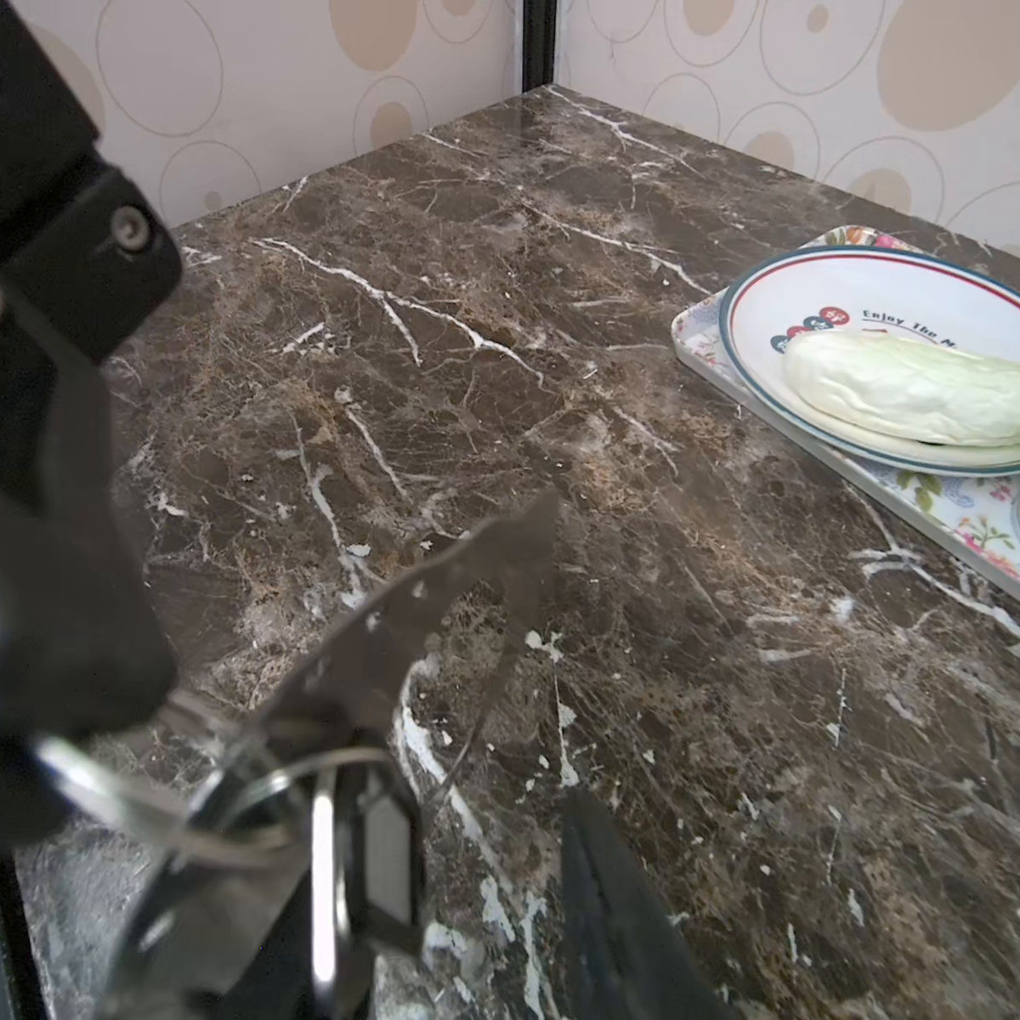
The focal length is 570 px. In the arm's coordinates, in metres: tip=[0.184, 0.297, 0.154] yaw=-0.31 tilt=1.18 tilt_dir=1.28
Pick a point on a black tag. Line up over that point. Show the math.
Black tag: at (383, 852)
Going straight down, the gripper lands at: (487, 935)
Offset right in the image ≈ -0.011 m
Offset up in the image ≈ -0.005 m, after correcting for the viewing angle (in raw pixels, the point is above the landing spot)
Image right, in the arm's axes = (cos(yaw), sin(yaw)) = (cos(-0.31), sin(-0.31)) = (0.952, -0.305)
Image up, in the arm's axes = (-sin(yaw), cos(yaw)) = (0.305, 0.952)
Move = offset right · image right + offset up · image up = -0.011 · (0.952, -0.305) + (-0.005) · (0.305, 0.952) = (-0.012, -0.001) m
Goal = tip + move = (0.184, 0.297) + (-0.012, -0.001) = (0.172, 0.296) m
Length of the move = √((-0.012)² + (-0.001)²) = 0.012 m
Lined up to begin with (within 0.02 m)? 0.012 < 0.02, so yes
